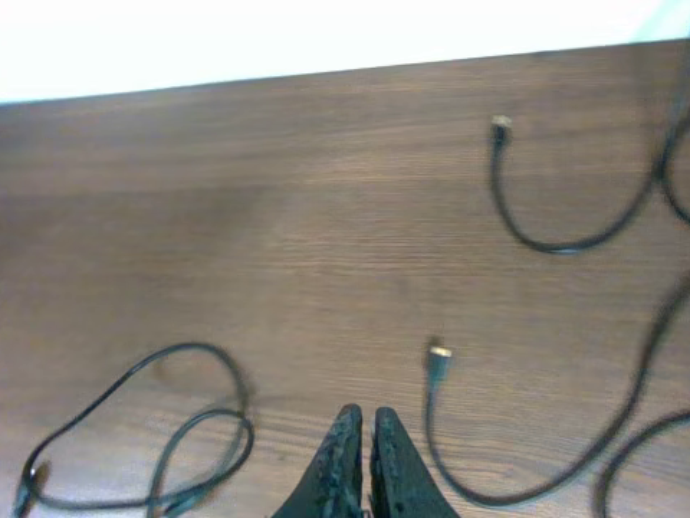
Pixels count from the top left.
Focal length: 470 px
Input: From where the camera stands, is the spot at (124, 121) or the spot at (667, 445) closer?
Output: the spot at (667, 445)
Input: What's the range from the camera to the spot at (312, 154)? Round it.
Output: 53 cm
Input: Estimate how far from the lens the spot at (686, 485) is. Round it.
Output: 34 cm
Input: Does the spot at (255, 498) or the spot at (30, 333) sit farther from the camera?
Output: the spot at (30, 333)
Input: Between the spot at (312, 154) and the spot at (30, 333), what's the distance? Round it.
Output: 39 cm
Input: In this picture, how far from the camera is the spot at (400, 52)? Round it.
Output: 52 cm
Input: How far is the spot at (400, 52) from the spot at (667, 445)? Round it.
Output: 45 cm
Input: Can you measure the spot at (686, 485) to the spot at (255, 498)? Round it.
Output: 35 cm
